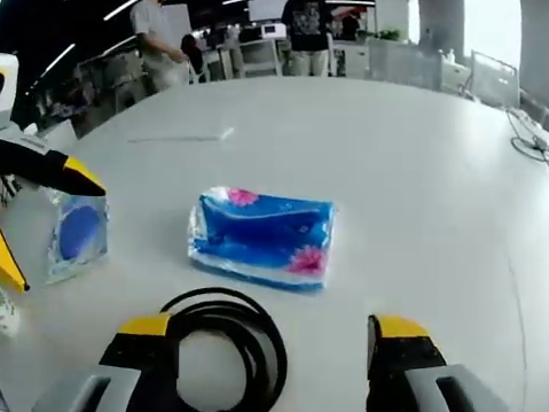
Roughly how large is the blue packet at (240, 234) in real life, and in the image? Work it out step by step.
True size: about 13.5 cm
Endpoints: (188, 227), (329, 248)
Apparent size = sqrt((329 - 188)^2 + (248 - 227)^2) = 143 px
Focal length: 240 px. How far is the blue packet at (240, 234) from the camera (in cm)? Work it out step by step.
Distance = focal length * true size / apparent size = 240 * 13.5 / 143 = 22.7 cm
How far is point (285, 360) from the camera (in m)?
0.142
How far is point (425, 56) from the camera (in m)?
1.220
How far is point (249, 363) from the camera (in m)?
0.145
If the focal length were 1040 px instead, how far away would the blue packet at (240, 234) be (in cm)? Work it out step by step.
Distance = focal length * true size / apparent size = 1040 * 13.5 / 143 = 98.2 cm
